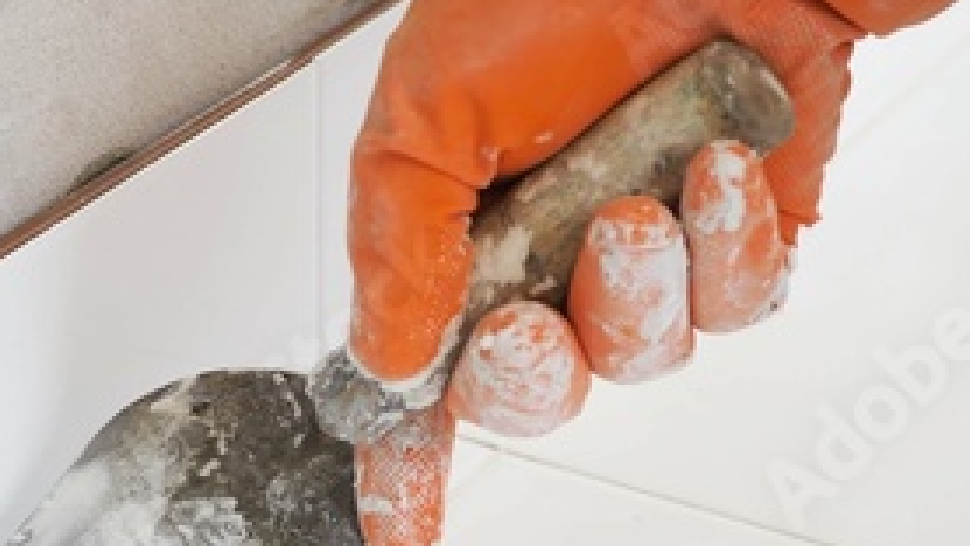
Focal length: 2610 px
- the trowel handle depth value (millimeters): 507
- est. distance the putty knife near column 250, row 484 to the trowel handle near column 565, row 208 (millimeters): 103
- the putty knife depth value (millimeters): 570
- the trowel handle maximum length (millimeters): 110
